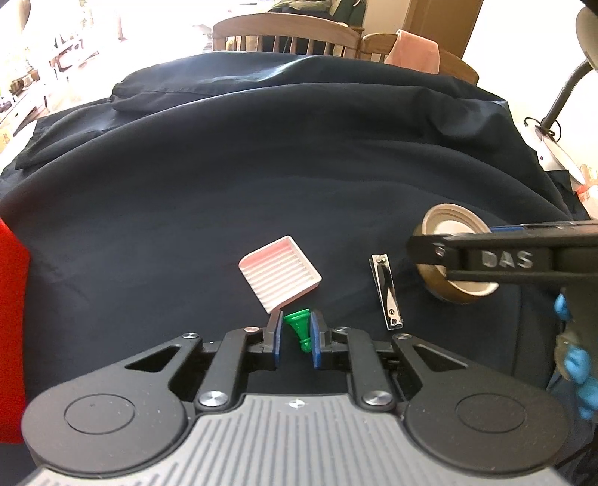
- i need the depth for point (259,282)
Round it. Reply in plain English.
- Point (259,282) is at a depth of 19 centimeters.
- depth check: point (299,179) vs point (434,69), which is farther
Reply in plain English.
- Looking at point (299,179) and point (434,69), the one further back is point (434,69).
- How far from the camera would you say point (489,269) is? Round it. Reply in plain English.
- The picture puts point (489,269) at a depth of 9 centimeters.
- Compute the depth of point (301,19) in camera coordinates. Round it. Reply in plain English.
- In camera coordinates, point (301,19) has a depth of 63 centimeters.
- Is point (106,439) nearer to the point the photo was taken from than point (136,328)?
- yes
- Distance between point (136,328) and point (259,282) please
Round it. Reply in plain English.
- The vector from point (136,328) to point (259,282) has a length of 9 centimeters.
